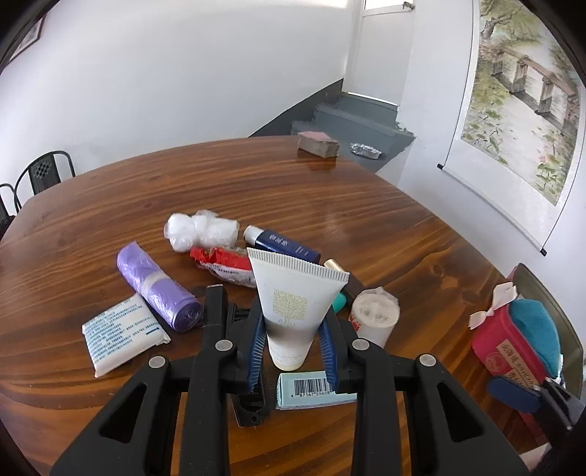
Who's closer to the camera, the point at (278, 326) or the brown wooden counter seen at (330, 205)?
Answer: The point at (278, 326) is the nearer one.
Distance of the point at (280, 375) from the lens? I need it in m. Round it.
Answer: Somewhere near 0.13 m.
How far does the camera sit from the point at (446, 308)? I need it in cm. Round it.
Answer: 21 cm from the camera.
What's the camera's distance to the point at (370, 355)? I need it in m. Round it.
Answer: 0.07 m from the camera.
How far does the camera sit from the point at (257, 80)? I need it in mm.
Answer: 1402 mm or so.
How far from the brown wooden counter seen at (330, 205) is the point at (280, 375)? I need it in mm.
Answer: I'd say 278 mm.
